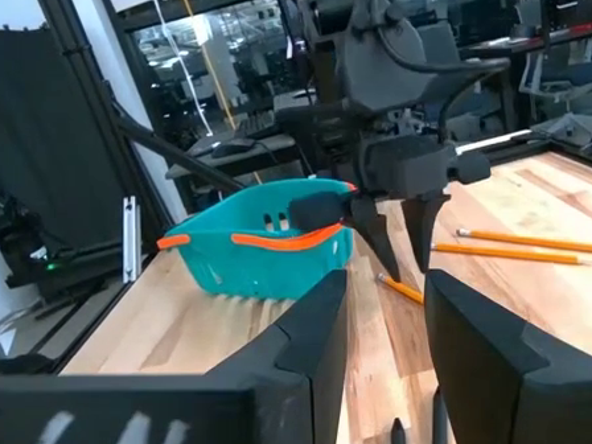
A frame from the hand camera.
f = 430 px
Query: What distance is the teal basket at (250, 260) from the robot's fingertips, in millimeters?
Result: About 382 millimetres
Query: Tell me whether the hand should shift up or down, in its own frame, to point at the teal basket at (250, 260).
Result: Down
